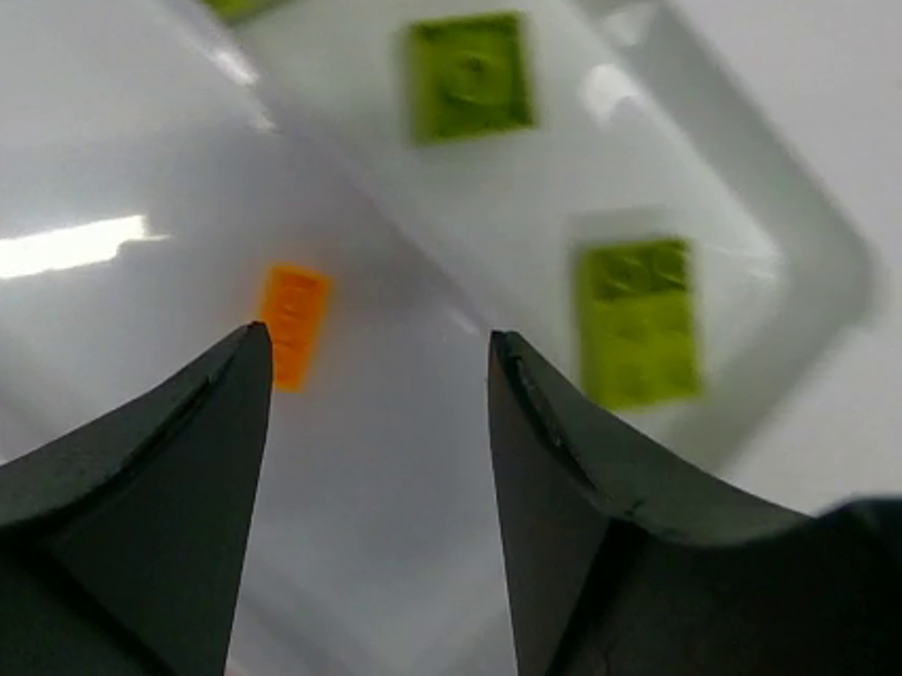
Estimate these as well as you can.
How far is it, along the gripper's heading, from the fingertips to the orange lego in metres? Tell me briefly.
That'd be 0.041 meters.
By how much, and which way, is the orange lego off to the side of the gripper in metres? Tell me briefly.
That's 0.025 meters to the left.
